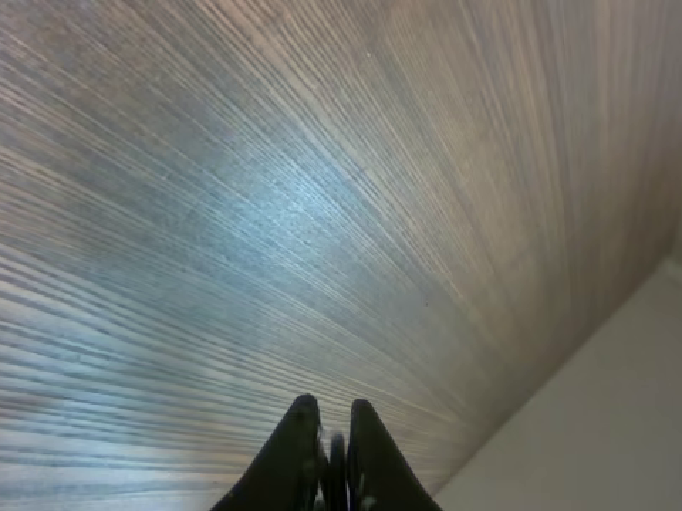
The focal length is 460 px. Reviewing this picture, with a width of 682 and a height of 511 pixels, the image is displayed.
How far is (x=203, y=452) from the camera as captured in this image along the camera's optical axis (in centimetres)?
35.1

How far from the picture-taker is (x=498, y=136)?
1.099 ft

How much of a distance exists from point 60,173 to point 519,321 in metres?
0.56

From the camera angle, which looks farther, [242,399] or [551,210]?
[551,210]

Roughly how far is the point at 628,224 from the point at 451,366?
33.3 cm

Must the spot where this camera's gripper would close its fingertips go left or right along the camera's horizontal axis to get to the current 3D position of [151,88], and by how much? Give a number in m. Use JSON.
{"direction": "left", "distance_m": 0.073}

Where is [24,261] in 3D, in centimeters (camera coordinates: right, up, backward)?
(-13.1, -0.3, -18.9)

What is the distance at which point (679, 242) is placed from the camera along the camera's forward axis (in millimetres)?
840

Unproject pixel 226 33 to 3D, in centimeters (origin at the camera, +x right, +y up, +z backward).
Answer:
(-4.6, 8.9, -18.4)

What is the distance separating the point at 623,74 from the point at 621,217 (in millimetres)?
268

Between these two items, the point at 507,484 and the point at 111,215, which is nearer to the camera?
the point at 111,215

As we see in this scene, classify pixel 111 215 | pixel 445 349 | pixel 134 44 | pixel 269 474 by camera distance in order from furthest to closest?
pixel 445 349
pixel 111 215
pixel 134 44
pixel 269 474

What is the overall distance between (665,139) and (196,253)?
55.5cm

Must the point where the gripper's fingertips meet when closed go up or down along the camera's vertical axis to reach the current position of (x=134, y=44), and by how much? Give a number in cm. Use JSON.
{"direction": "up", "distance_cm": 11.1}

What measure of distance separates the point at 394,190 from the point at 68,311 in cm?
19.7

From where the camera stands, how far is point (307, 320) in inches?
12.97

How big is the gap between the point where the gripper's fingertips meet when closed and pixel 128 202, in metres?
0.15

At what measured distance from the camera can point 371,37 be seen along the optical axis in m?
0.22

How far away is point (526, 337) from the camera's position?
660mm

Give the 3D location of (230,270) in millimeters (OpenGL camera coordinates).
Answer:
(-62, -8, -260)

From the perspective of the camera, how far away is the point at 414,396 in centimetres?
54.0

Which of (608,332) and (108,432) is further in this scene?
(608,332)

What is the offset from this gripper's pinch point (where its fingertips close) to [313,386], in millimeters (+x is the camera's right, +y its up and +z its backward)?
(-22, -77, -294)

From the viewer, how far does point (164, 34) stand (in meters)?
0.17

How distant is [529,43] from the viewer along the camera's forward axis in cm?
29.5

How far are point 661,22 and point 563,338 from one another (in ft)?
1.80

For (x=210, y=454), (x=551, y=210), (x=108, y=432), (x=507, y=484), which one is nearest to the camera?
(x=108, y=432)
